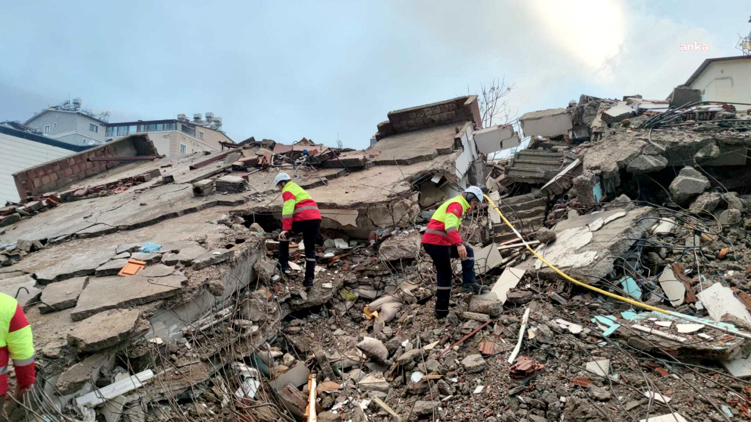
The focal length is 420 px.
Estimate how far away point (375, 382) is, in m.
4.012
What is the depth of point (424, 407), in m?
3.480
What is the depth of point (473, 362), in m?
3.842
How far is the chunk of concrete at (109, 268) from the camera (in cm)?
450.4
